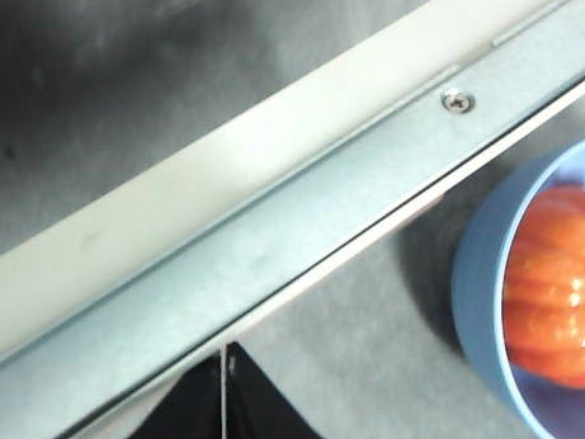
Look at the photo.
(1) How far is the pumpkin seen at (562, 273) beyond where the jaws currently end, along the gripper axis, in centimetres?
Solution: 9.8
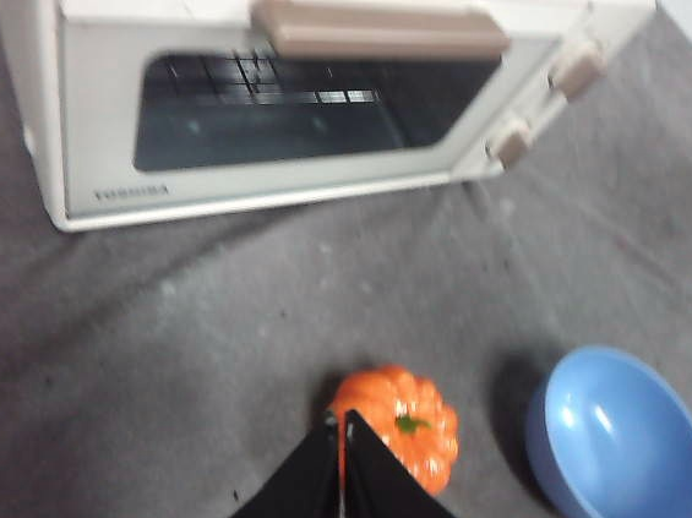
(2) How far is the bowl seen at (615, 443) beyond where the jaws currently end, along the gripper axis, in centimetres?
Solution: 25.9
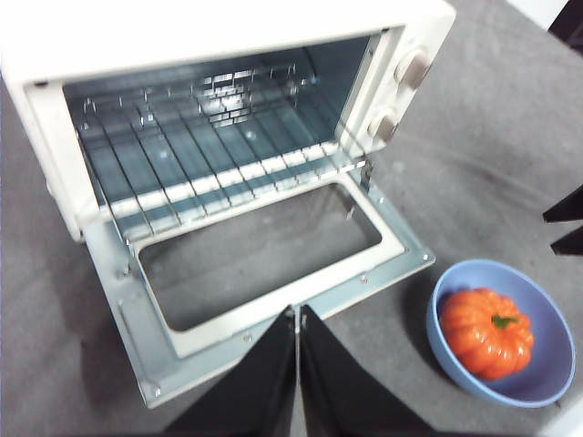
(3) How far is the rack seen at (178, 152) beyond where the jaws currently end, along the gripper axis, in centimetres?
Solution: 34.6
